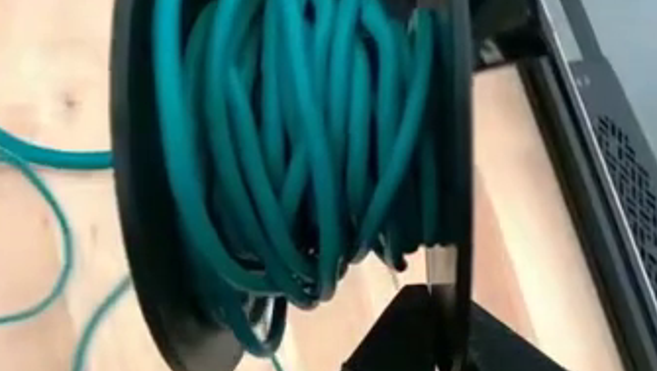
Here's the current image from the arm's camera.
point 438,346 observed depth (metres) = 0.084
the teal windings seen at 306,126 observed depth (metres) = 0.091
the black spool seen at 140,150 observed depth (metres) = 0.092
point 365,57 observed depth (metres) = 0.095
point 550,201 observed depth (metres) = 0.365
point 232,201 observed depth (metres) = 0.095
